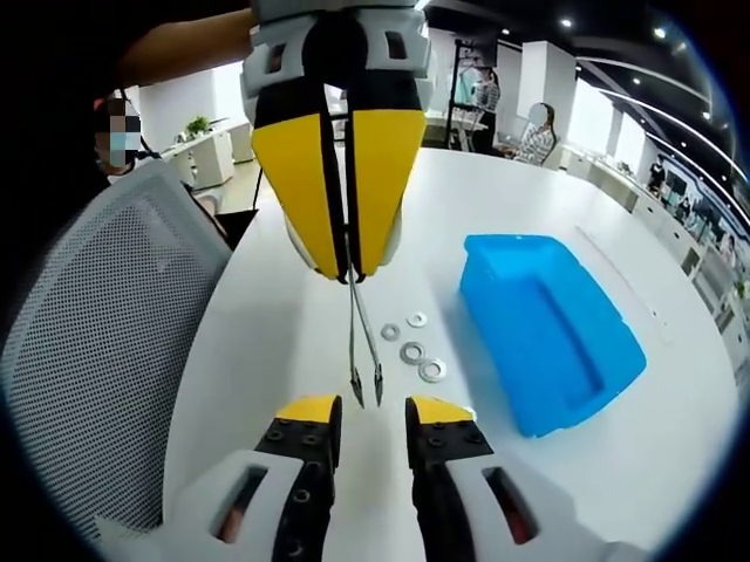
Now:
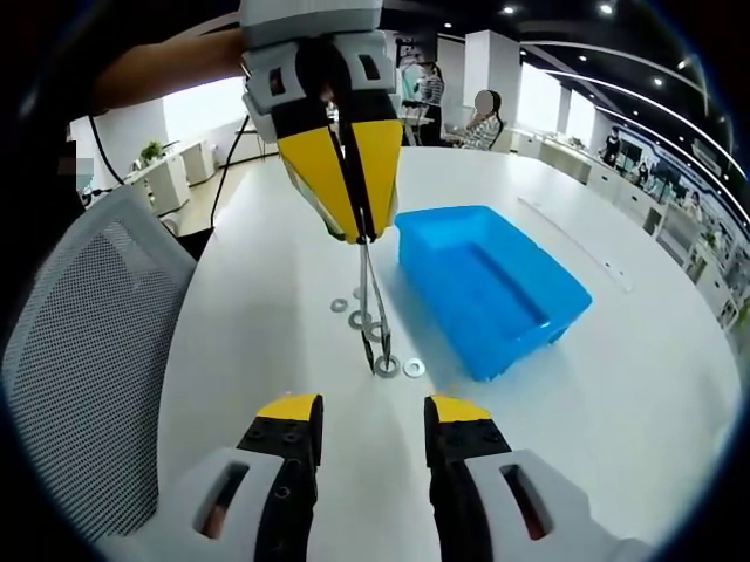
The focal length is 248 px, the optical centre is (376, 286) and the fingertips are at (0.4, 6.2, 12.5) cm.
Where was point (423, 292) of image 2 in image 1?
[482, 328]
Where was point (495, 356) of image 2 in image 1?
[549, 414]
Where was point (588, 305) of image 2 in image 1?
[643, 369]
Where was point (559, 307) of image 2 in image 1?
[616, 369]
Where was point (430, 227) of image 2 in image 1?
[498, 254]
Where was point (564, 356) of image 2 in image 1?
[613, 420]
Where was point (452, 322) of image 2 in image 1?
[508, 369]
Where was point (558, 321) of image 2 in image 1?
[614, 386]
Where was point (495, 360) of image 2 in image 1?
[548, 418]
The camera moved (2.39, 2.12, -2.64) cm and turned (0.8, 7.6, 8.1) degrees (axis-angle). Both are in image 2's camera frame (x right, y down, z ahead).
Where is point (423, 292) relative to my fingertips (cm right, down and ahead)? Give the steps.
In image 1: (482, 328)
Lens distortion: too large to triangulate
Depth ≈ 21.9 cm
Right of the camera = (x − centre x) × depth / focal length = (423 − 376) × 21.9 / 248 = 4.2 cm
Down from the camera = (y − centre y) × depth / focal length = (292 − 286) × 21.9 / 248 = 0.5 cm
From the fingertips = (right, down, depth) − fingertips = (4.2, 0.5, 21.9) − (0.4, 6.2, 12.5) = (3.8, -5.7, 9.4) cm
Between the fingers? no
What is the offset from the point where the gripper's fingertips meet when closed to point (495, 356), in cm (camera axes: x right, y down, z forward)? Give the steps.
In image 1: (549, 414)
Lens distortion: too large to triangulate
Depth ≈ 13.2 cm
Right of the camera ≈ 7.1 cm
Down from the camera ≈ 4.2 cm
From the fingertips = (right, down, depth) − fingertips = (7.1, 4.2, 13.2) − (0.4, 6.2, 12.5) = (6.7, -2.0, 0.7) cm
Between the fingers? no
